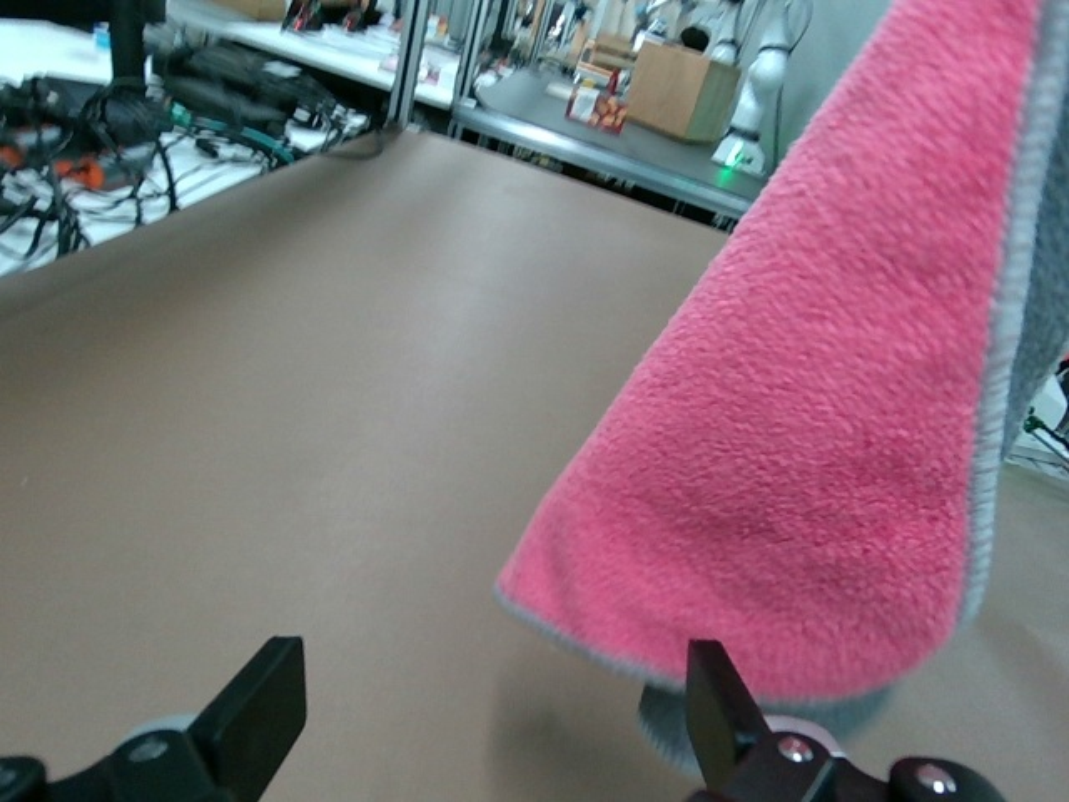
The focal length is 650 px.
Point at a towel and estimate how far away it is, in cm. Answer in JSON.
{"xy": [777, 497], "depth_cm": 20.4}
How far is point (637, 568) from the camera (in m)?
0.229
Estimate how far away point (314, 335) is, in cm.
56.2
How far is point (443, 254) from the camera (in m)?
0.811
